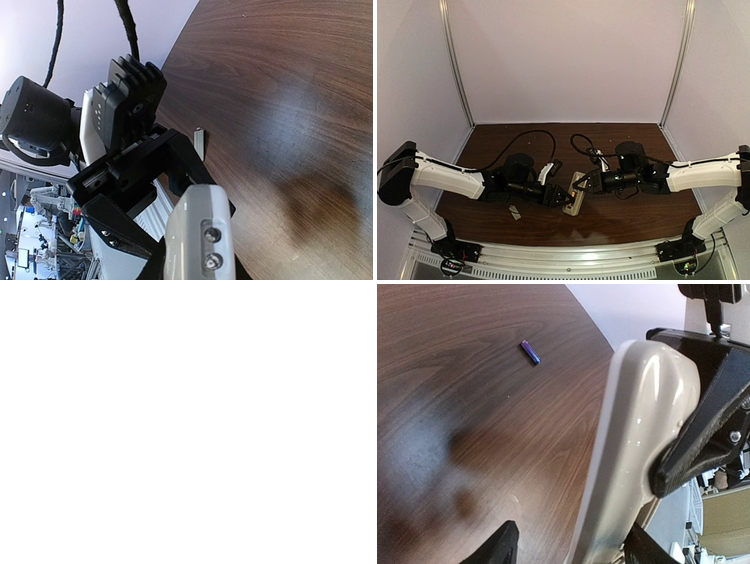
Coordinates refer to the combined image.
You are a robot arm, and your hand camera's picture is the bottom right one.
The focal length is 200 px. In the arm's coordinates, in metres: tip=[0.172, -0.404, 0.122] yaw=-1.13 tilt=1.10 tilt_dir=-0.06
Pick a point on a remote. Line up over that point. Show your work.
Remote: pixel (639, 430)
Going straight down, the gripper lands at: (570, 531)
Error right in the image ≈ -0.026 m (as if seen from straight overhead; perspective puts the point's pixel right of the landing spot)
Error up in the image ≈ 0.030 m
Image right, in the arm's axes = (cos(yaw), sin(yaw)) = (cos(-1.13), sin(-1.13)) = (0.427, -0.904)
Image up, in the arm's axes = (-sin(yaw), cos(yaw)) = (0.904, 0.427)
Move = error right × image right + error up × image up = -0.026 × (0.427, -0.904) + 0.030 × (0.904, 0.427) = (0.016, 0.036) m
Target = tip + move = (0.172, -0.404) + (0.016, 0.036) = (0.188, -0.368) m
Length of the move = √(0.016² + 0.036²) = 0.039 m
Already lined up (within 0.02 m)? 0.039 ≥ 0.02, so no
